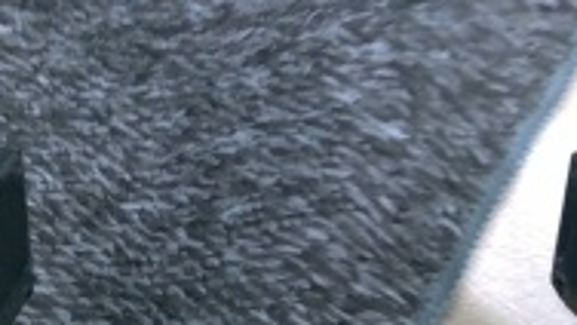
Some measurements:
How far is the surface at column 182, row 246 from me, looking through this camera (centimeters)? Just the number.
11.2
the depth at the surface at column 471, row 167 (centimeters)? Just the number.
12.4
If I'm looking through this camera, how far away is the surface at column 532, row 323 (centimeters)? Just the number.
11.8
Any idea how far the surface at column 425, row 53 is from the surface at column 323, row 185 (centimeters)? Just the number.
3.4
What distance separates the surface at column 182, row 246 from the surface at column 329, row 160 (centimeters)? Just the number.
2.9
